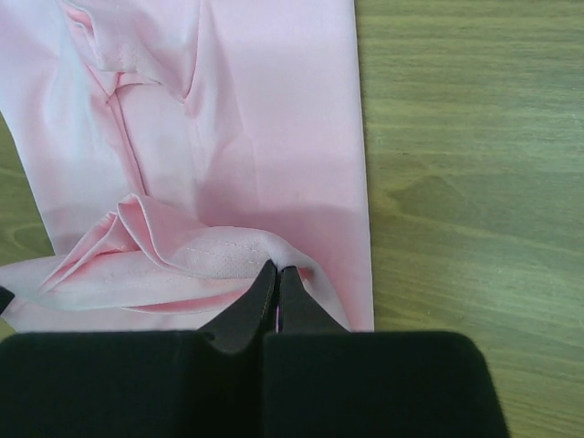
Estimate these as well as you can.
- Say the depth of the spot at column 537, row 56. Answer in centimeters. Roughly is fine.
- Its depth is about 16 centimeters.
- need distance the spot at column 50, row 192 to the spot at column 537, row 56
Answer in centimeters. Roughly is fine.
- I'd say 31 centimeters.
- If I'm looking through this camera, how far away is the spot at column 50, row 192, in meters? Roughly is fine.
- Maybe 0.26 meters.
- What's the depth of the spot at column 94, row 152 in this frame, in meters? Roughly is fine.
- Roughly 0.24 meters.
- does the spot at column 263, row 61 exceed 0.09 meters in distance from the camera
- yes
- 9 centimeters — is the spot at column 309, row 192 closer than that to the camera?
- no
